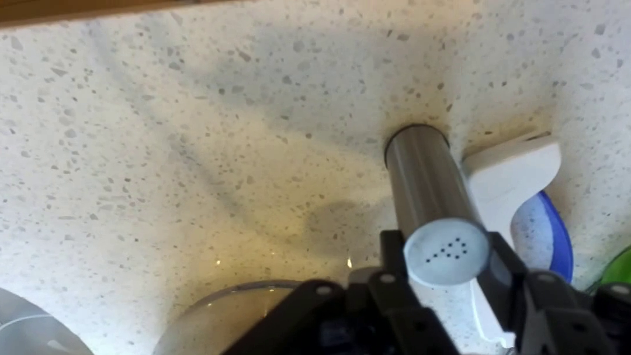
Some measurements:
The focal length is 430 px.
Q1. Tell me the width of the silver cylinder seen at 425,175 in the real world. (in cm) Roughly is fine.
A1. 3

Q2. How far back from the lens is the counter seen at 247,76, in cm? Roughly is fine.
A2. 20

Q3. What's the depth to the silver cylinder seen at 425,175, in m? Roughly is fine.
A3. 0.17

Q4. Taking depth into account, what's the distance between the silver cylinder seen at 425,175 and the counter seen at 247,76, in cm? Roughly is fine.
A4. 9

